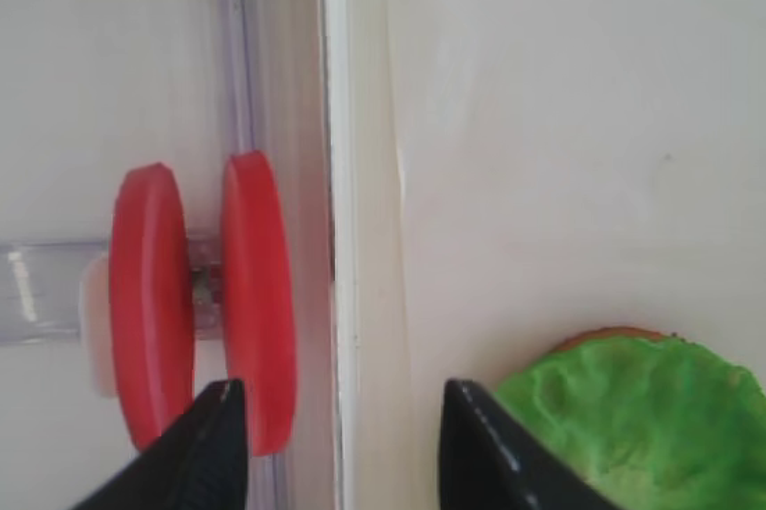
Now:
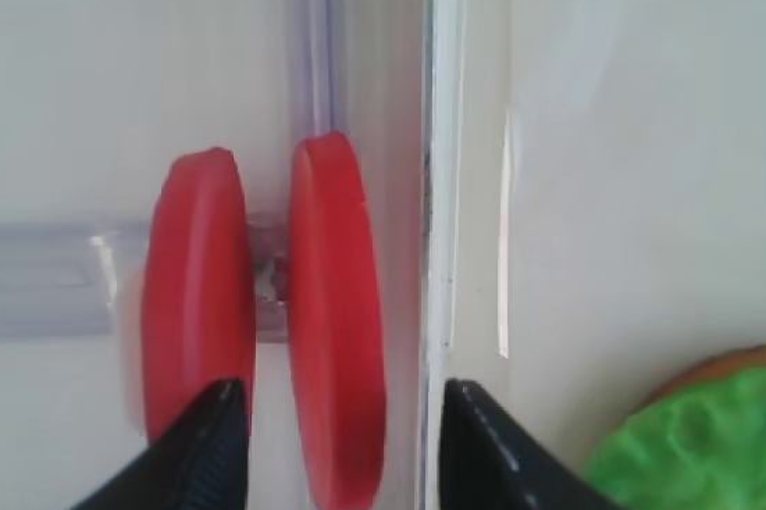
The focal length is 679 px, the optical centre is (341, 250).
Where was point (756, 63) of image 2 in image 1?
[579, 103]
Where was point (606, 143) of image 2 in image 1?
[472, 166]
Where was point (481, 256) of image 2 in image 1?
[380, 260]
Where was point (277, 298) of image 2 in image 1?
[212, 300]
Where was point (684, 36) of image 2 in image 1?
[523, 83]
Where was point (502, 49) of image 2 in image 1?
[386, 94]
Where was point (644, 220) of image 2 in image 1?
[506, 227]
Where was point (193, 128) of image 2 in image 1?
[139, 159]
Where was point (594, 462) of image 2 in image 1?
hidden
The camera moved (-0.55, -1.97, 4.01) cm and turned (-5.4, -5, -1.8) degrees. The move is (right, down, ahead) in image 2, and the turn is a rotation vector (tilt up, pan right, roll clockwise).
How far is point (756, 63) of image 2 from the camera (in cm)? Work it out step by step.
In image 1: (579, 103)
Lens distortion: small
With the camera's turn undone = (579, 103) rotated by (5.4, 5, 1.8) degrees = (661, 37)
Shift in x = 661 - 756 = -95 px
Pixels from centre = 661 - 341 = 320 px
Depth = (focal length · move right - pixels from centre · move ahead) / shift = (679 · (-0.55) - 320 · 4.01) / (-95) = (-373.45 - 1283.2) / (-95) = -1656.65 / (-95) = 17.4 cm
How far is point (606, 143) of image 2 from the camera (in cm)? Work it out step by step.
In image 1: (472, 166)
Lens distortion: small
With the camera's turn undone = (472, 166) rotated by (5.4, 5, 1.8) degrees = (541, 103)
Shift in x = 541 - 606 = -65 px
Pixels from centre = 541 - 341 = 200 px
Depth = (focal length · move right - pixels from centre · move ahead) / shift = (679 · (-0.55) - 200 · 4.01) / (-65) = (-373.45 - 802) / (-65) = -1175.45 / (-65) = 18.1 cm
